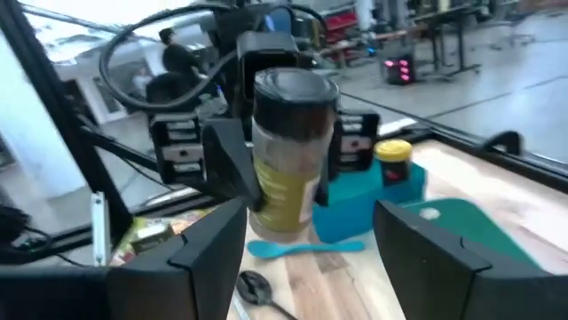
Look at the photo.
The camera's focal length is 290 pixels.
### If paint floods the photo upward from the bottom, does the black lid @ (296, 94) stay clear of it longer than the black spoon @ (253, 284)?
yes

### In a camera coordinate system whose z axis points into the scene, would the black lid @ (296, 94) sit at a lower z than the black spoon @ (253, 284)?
yes

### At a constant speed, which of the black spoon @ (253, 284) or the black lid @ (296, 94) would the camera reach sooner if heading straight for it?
the black lid

